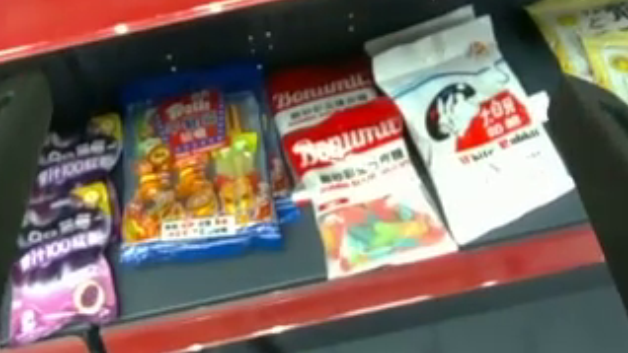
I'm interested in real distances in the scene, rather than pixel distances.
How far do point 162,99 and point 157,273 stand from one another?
0.20 meters

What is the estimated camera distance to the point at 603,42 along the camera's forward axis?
0.74 meters

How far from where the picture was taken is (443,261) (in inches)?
25.66

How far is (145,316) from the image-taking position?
25.08 inches

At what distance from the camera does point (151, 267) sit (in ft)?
2.16

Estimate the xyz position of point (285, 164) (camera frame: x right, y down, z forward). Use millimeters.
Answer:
(-31, -13, 694)

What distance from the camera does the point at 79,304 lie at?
0.64 m

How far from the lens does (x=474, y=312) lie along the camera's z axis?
1.02 m

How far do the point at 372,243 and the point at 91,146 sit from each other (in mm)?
335

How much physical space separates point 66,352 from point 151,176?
0.19 metres

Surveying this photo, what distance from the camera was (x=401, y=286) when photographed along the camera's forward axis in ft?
2.16

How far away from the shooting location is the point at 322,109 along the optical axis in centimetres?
72.1

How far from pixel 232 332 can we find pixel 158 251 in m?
0.11

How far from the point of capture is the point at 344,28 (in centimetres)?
77.0

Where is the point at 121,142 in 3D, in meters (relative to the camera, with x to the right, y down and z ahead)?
(-0.219, -0.038, 0.728)

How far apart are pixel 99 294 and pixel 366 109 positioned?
1.080 feet

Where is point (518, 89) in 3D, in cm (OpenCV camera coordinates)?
(20.9, -9.0, 69.3)

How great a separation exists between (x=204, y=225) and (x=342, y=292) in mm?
150
